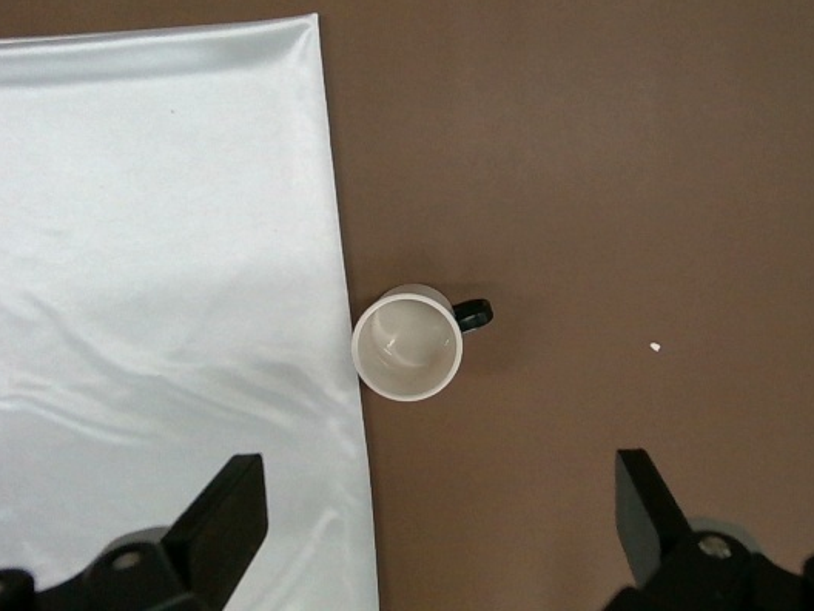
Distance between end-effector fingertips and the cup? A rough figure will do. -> Roughly 43 centimeters
